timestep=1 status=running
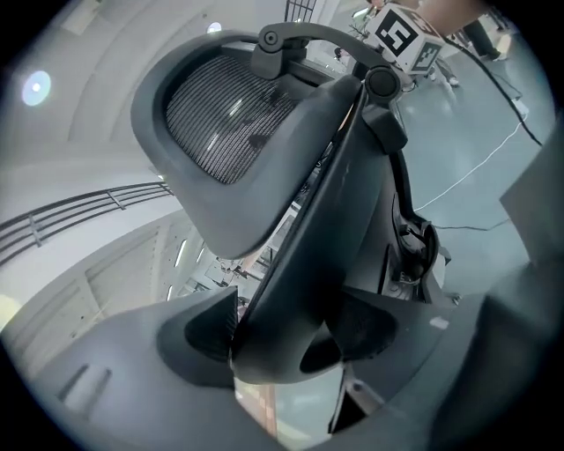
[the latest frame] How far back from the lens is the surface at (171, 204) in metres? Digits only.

2.12

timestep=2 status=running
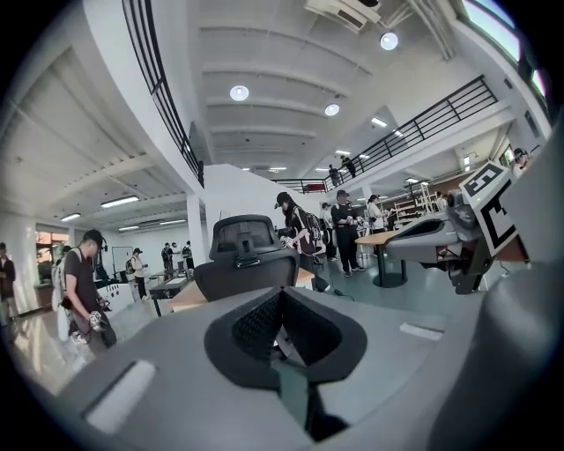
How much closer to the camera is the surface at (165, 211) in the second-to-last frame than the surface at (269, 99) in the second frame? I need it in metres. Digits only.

2.11

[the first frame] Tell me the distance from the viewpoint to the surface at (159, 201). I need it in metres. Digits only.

1.93

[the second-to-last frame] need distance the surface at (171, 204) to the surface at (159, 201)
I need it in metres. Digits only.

0.23

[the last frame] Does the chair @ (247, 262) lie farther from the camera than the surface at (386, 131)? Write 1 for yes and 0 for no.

0

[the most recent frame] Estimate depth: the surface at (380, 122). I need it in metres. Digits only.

4.53

